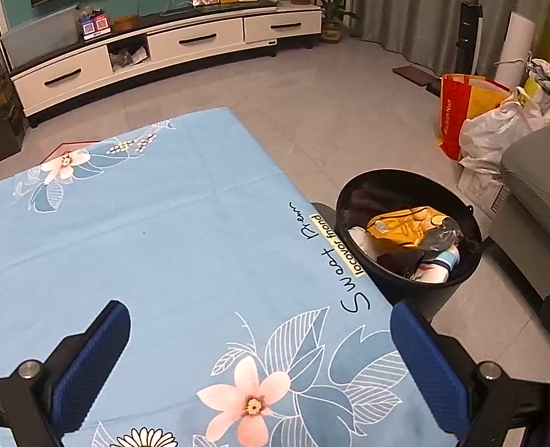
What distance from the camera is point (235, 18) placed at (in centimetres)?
162.3

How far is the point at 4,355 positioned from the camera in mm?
259

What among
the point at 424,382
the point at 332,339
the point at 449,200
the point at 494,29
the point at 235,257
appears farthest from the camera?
the point at 494,29

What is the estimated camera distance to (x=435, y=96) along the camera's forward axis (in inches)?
63.49

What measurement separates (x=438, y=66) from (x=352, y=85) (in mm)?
794

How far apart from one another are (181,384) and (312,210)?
271 mm

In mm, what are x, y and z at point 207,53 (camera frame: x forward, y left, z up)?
(1698, 397, 1026)

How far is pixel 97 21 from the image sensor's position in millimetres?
1292

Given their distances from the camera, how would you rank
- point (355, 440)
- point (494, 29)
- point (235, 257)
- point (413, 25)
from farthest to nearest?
point (413, 25)
point (494, 29)
point (235, 257)
point (355, 440)

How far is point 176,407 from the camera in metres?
0.255

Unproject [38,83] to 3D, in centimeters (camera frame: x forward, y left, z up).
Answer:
(126.4, 129.3, 76.1)

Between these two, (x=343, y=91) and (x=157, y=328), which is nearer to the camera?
(x=157, y=328)

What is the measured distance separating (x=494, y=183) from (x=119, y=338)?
3.740 feet

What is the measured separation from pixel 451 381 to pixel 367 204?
434 millimetres

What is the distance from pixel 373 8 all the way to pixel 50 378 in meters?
2.775

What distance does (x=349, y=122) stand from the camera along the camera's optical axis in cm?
136.3

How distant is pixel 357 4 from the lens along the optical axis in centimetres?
211.3

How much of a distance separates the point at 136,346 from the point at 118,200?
0.773ft

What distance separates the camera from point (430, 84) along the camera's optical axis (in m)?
1.659

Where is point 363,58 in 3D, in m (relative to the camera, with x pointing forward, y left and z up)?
(1.981, -0.640, 1.159)

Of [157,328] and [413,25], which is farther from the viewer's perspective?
[413,25]

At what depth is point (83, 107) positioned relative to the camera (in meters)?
1.524

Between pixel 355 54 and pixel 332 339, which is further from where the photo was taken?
pixel 355 54
